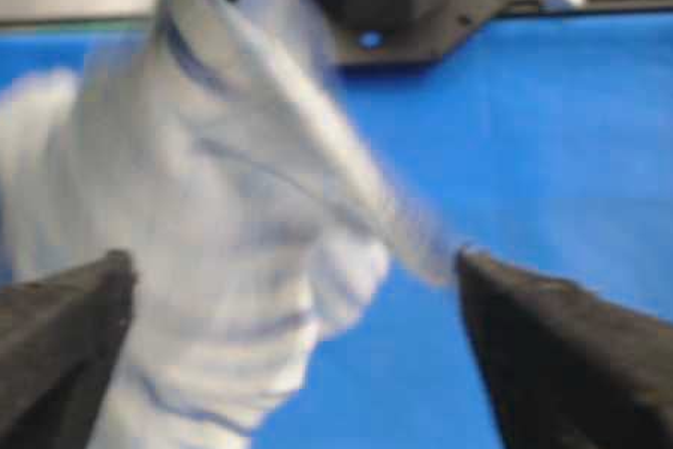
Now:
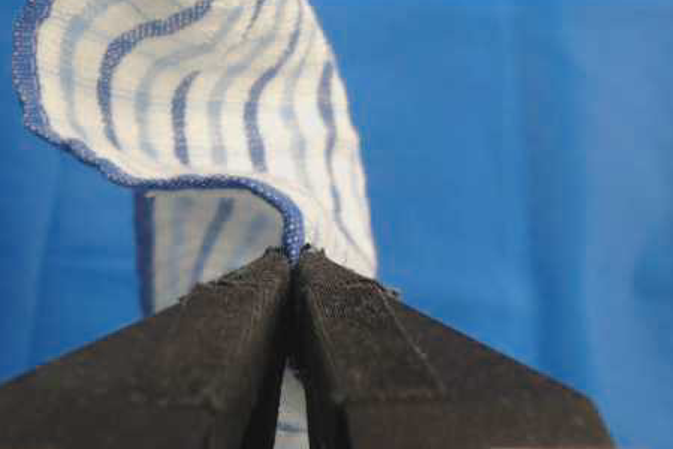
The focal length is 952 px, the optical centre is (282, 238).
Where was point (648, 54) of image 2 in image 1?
[626, 236]
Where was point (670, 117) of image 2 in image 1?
[651, 293]
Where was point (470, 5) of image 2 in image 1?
[459, 198]
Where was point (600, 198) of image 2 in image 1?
hidden
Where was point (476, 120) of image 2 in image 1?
hidden
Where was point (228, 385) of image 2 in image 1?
on the gripper
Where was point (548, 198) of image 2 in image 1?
hidden
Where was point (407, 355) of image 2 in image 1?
on the gripper
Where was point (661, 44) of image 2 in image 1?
[638, 226]
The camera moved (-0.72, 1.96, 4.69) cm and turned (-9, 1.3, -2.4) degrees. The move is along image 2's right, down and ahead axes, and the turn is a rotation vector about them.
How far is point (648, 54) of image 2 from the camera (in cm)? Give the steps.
Same point in image 1: (626, 236)
Lens distortion: small
Without the rotation = (626, 236) rotated by (9, -1.3, 2.4) degrees = (608, 100)
Disparity in y = 100 − 54 = 46 px
Pixels from centre = 100 − 238 = -138 px
Depth = (focal length × move down − pixels from centre × move ahead) / disparity = (952 × 1.96 − (-138) × 4.69) / 46 = (1865.92 − (-647.22)) / 46 = 2513.14 / 46 = 54.6 cm
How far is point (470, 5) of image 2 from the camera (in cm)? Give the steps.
Same point in image 1: (459, 198)
Lens distortion: small
Without the rotation = (459, 198) rotated by (9, -1.3, 2.4) degrees = (444, 54)
Disparity in y = 54 − 5 = 49 px
Pixels from centre = 54 − 238 = -184 px
Depth = (focal length × move down − pixels from centre × move ahead) / disparity = (952 × 1.96 − (-184) × 4.69) / 49 = (1865.92 − (-862.96)) / 49 = 2728.88 / 49 = 55.7 cm
